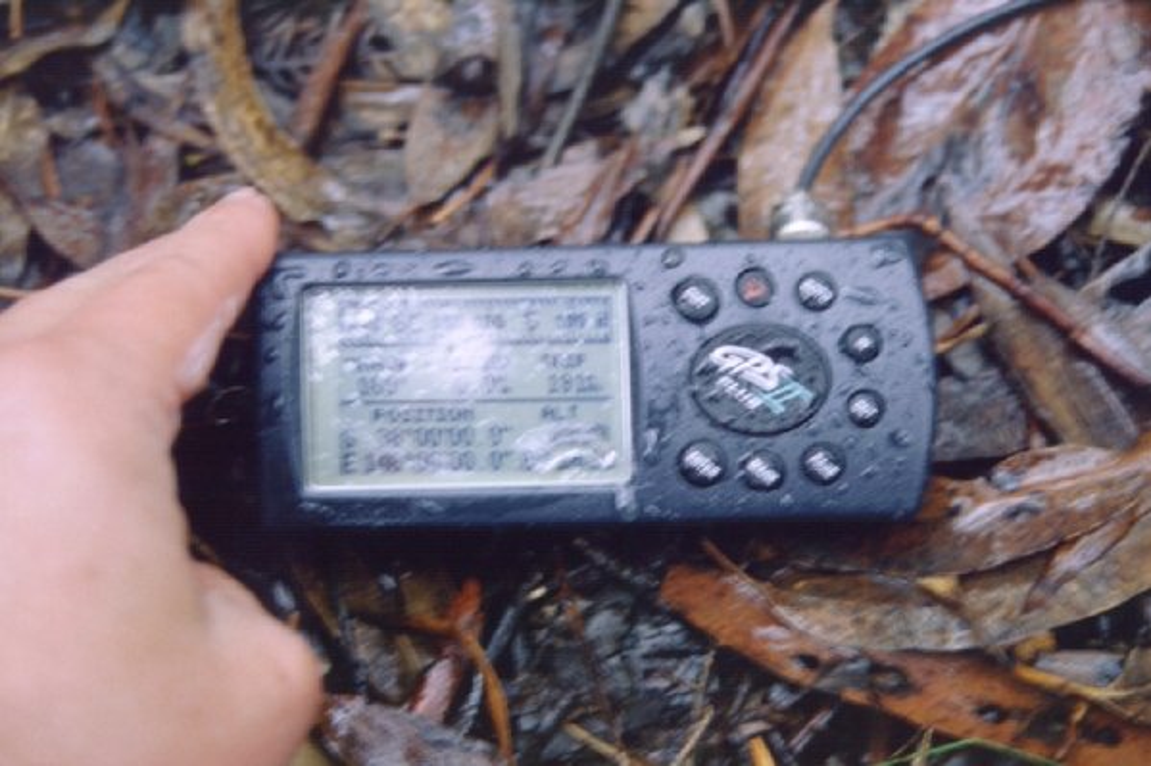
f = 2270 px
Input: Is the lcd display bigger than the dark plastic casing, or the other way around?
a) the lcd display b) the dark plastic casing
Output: b) the dark plastic casing
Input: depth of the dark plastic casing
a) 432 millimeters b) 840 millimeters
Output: a) 432 millimeters
